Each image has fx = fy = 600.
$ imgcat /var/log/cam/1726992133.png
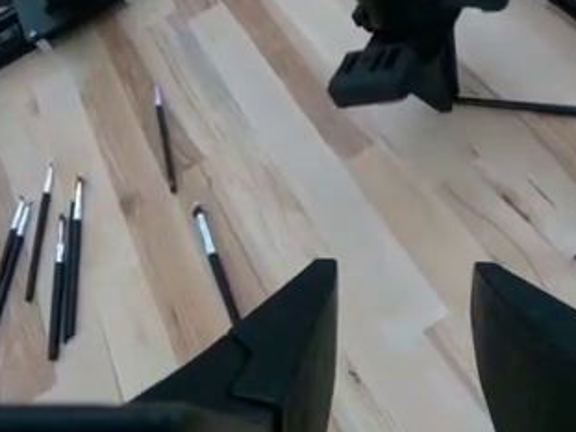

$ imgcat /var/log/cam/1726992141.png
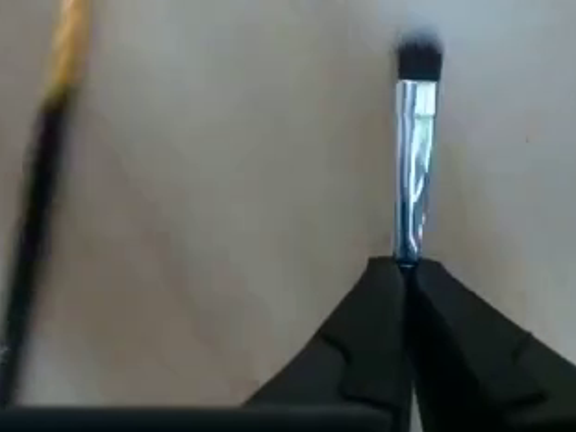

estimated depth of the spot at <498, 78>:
4.3 inches
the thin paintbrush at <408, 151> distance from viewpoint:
4.3 inches
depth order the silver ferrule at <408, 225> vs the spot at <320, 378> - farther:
The silver ferrule at <408, 225>
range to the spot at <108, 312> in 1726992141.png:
4.8 inches
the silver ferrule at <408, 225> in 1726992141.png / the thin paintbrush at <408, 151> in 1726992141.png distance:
0.5 inches
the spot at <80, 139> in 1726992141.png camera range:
4.6 inches
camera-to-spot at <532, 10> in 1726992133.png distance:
19.0 inches
